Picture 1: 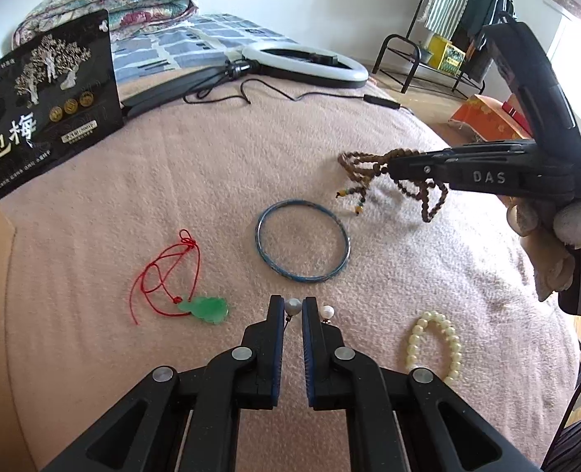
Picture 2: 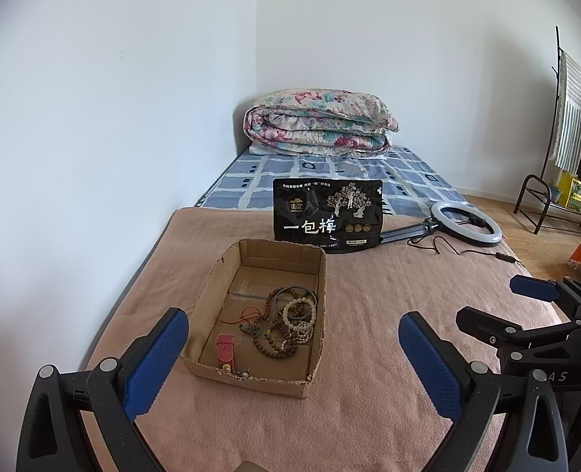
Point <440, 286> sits 446 mm from the camera.
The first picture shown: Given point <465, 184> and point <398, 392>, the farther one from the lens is point <465, 184>.
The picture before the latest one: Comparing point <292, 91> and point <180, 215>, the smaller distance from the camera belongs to point <180, 215>.
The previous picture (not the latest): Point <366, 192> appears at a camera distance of 225 mm.
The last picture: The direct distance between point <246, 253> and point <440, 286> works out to 395 mm.
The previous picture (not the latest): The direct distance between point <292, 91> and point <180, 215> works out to 265 mm.
